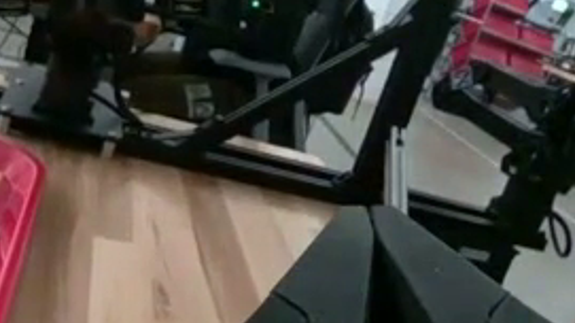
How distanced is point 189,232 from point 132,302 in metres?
0.146

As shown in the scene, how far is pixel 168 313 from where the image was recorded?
0.501m

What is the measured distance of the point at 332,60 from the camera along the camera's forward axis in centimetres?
78.1

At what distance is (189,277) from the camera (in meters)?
0.562

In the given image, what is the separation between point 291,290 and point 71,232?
52.2cm

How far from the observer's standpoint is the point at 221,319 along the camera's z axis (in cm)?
51.9

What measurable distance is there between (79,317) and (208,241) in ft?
0.609

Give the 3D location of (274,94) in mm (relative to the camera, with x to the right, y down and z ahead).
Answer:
(-14, -77, 790)

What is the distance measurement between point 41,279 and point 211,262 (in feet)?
0.499

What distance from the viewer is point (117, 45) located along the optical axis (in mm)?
729

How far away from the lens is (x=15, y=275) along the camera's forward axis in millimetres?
466

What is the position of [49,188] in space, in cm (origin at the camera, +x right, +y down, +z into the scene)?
(-21.3, 2.3, 62.8)

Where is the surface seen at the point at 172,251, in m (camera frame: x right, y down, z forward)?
(-0.096, 0.076, 0.592)

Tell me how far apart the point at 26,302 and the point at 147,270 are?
10.8 cm

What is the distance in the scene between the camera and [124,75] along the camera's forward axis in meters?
0.763

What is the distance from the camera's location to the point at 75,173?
2.220ft

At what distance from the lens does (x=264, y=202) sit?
77.1 cm

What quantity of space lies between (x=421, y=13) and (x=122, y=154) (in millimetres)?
373
